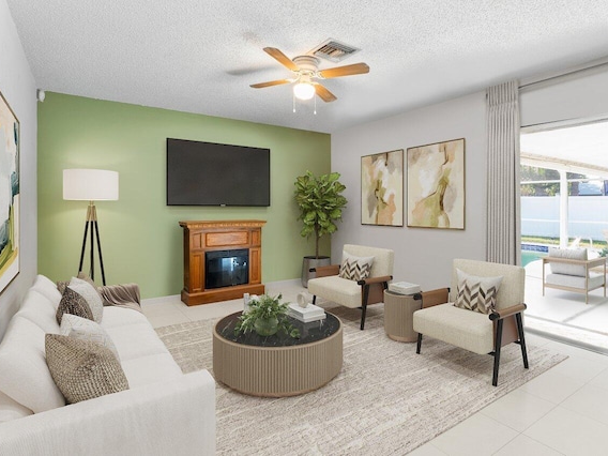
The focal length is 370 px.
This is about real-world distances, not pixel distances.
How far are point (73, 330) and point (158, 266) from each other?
11.6 ft

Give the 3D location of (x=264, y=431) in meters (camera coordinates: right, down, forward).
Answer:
(-0.24, 1.26, 2.28)

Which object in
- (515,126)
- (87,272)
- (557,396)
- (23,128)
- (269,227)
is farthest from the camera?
(269,227)

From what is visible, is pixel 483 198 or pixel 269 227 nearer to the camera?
pixel 483 198

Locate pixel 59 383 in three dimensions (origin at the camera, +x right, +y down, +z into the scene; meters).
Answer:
(-1.00, 0.64, 1.52)

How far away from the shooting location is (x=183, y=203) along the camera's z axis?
5441mm

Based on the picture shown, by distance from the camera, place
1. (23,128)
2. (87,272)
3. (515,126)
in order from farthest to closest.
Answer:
(87,272), (515,126), (23,128)

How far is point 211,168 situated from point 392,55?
3241 mm

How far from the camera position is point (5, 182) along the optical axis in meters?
2.27

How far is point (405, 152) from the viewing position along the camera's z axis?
546 cm

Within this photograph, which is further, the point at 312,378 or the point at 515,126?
the point at 515,126

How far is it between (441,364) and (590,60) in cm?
321

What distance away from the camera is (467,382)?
2.90m

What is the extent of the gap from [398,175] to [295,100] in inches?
75.5

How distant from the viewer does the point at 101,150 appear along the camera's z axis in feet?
16.0

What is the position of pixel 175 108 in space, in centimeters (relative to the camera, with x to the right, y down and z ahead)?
(-184, -171, 528)

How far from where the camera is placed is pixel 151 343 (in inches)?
103

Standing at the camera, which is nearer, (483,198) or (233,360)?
(233,360)

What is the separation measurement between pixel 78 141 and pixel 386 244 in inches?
179

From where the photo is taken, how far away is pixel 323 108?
208 inches

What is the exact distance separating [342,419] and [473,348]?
125 cm

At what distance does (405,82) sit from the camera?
417 cm

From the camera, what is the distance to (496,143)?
424cm
